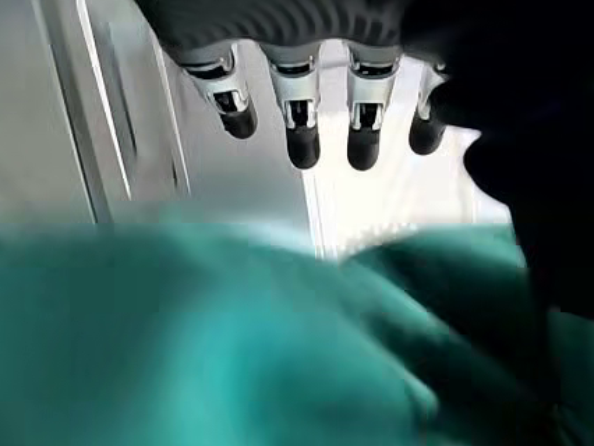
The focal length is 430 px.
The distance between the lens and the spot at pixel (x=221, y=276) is 3 inches.
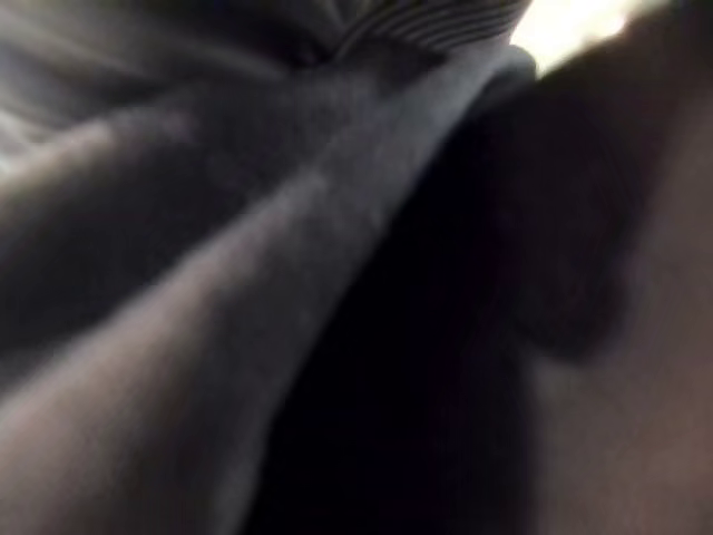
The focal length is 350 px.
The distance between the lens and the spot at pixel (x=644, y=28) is 2 inches.
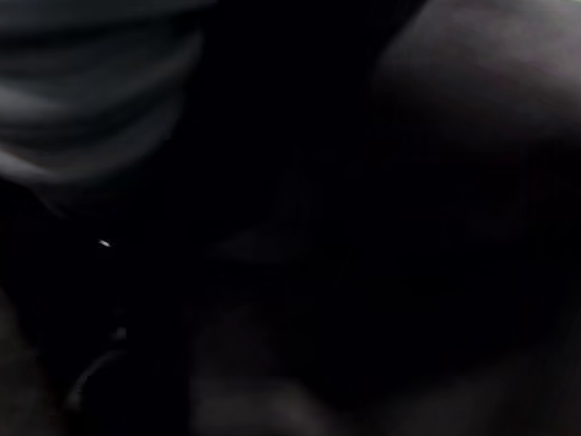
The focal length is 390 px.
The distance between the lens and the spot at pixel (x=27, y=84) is 3 inches.
